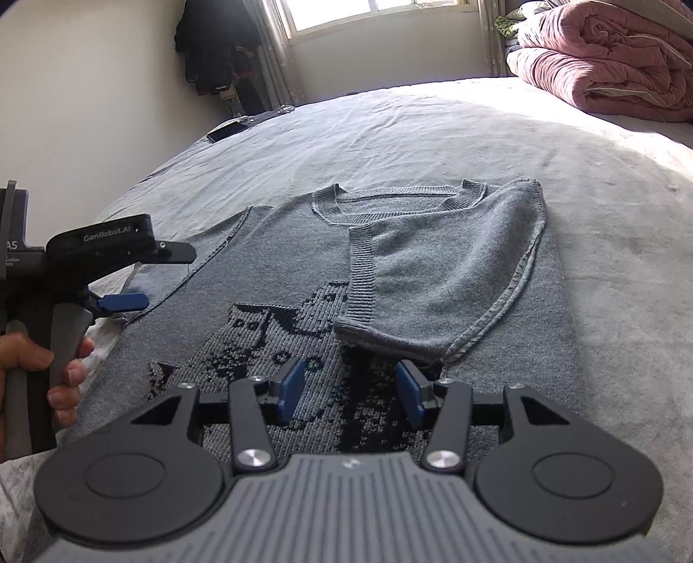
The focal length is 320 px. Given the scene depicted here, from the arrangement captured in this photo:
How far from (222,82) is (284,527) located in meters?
2.51

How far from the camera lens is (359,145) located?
543mm

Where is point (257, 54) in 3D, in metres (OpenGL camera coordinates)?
(-0.690, 1.750, -1.884)

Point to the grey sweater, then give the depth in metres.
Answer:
[276,282], 0.274 metres

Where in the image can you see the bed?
(433, 131)

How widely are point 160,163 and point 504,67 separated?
7.522 feet

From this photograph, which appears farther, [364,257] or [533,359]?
[364,257]

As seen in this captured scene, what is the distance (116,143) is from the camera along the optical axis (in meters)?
1.38

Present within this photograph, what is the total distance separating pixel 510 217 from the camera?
0.762 feet

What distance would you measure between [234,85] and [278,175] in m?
2.10

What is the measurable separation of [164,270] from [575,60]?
3.195 ft

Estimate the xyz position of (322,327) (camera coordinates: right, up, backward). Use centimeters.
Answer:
(-1.8, -2.7, -21.7)

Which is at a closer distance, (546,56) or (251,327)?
(251,327)

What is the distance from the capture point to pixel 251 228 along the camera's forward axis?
1.212 ft

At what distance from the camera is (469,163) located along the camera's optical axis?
1.242 ft

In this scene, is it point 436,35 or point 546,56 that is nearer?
point 546,56

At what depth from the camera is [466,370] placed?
0.16m

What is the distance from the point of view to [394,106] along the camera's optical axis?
0.77m

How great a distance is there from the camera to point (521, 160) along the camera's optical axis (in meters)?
0.36
